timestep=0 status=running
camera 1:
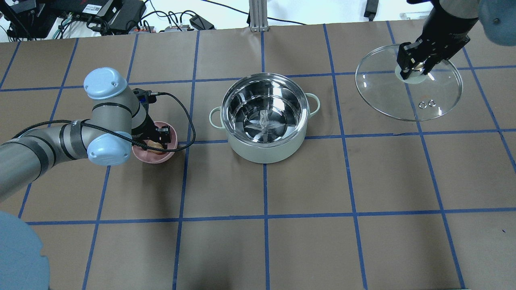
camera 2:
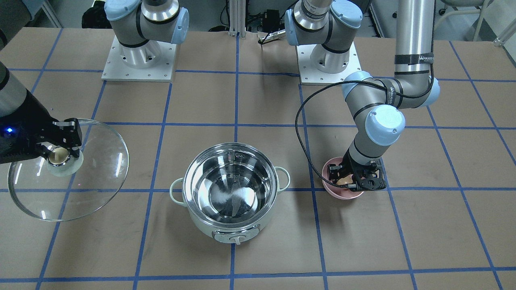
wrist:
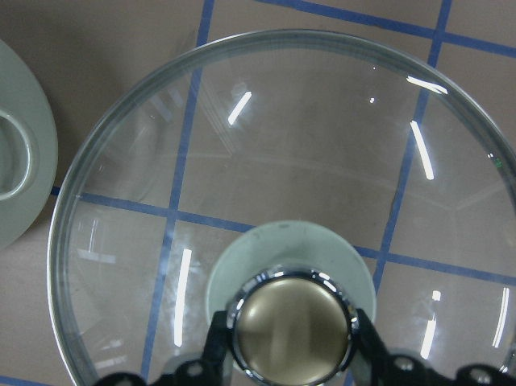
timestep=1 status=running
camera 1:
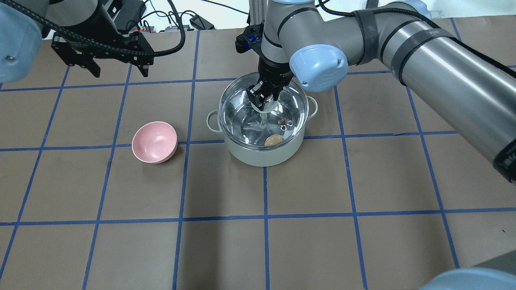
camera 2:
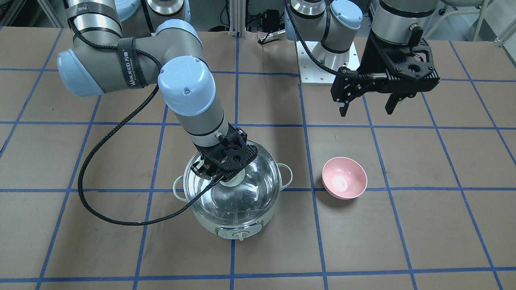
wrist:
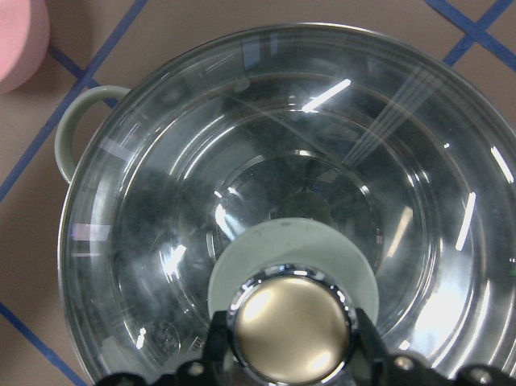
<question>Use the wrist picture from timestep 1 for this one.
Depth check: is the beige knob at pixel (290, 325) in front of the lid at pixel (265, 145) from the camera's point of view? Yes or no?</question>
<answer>Yes.</answer>
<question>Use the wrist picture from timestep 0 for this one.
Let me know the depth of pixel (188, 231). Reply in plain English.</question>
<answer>Pixel (188, 231) lies at roughly 40.1 centimetres from the camera.</answer>
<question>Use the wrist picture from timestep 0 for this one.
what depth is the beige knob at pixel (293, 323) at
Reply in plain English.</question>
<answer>Along the camera's viewing axis, the beige knob at pixel (293, 323) is 13.8 centimetres out.</answer>
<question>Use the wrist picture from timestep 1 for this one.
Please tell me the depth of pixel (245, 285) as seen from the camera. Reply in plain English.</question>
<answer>The distance between the lens and pixel (245, 285) is 14.4 centimetres.</answer>
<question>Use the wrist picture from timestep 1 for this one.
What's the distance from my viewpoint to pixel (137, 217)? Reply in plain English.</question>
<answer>The scene depth at pixel (137, 217) is 23.1 centimetres.</answer>
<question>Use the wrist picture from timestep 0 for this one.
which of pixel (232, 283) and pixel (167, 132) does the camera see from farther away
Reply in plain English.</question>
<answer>Comparing pixel (232, 283) with pixel (167, 132), the object at greater depth is pixel (167, 132).</answer>
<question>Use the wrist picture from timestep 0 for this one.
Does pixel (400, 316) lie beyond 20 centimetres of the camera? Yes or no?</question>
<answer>Yes.</answer>
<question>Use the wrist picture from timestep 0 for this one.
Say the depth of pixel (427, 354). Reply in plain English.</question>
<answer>The camera is separated from pixel (427, 354) by 42.7 centimetres.</answer>
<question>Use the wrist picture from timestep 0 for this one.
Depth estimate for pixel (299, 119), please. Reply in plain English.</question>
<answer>The scene depth at pixel (299, 119) is 36.8 centimetres.</answer>
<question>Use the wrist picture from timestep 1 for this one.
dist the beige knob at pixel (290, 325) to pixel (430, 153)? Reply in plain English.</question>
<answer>The segment joining the beige knob at pixel (290, 325) and pixel (430, 153) has a length of 14.3 centimetres.</answer>
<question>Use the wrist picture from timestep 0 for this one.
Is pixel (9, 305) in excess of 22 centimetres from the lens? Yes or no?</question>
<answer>Yes.</answer>
